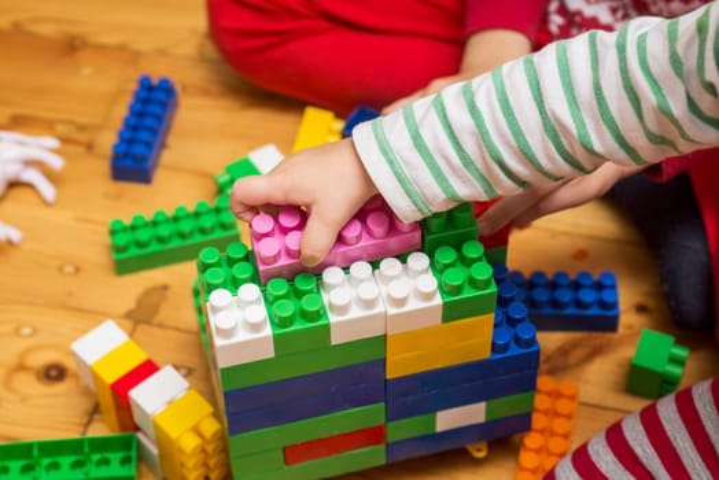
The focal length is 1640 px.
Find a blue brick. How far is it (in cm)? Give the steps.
Location: (303, 387)
Edges: (225, 403), (383, 369)
Apparent span = sqrt((383 - 225)^2 + (403 - 369)^2) = 162 px
Physical span ≈ 8.5 cm
Distance from the camera = focal length * physical span / apparent span = 1640 * 8.5 / 162 = 86.0 cm
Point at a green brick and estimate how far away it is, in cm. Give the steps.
Location: (301, 364)
Edges: (220, 380), (384, 344)
Apparent span = sqrt((384 - 220)^2 + (380 - 344)^2) = 168 px
Physical span ≈ 8.8 cm
Distance from the camera = focal length * physical span / apparent span = 1640 * 8.8 / 168 = 85.9 cm
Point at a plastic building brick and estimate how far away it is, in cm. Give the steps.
Location: (346, 248)
Edges: (254, 247), (420, 231)
Apparent span = sqrt((420 - 254)^2 + (247 - 231)^2) = 167 px
Physical span ≈ 8.7 cm
Distance from the camera = focal length * physical span / apparent span = 1640 * 8.7 / 167 = 85.4 cm
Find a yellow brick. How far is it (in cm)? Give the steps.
Location: (439, 336)
Edges: (387, 347), (493, 324)
Apparent span = sqrt((493 - 387)^2 + (347 - 324)^2) = 108 px
Physical span ≈ 5.7 cm
Distance from the camera = focal length * physical span / apparent span = 1640 * 5.7 / 108 = 86.6 cm
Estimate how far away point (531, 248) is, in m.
1.076
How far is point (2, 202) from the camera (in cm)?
110.1
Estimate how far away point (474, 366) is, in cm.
89.3
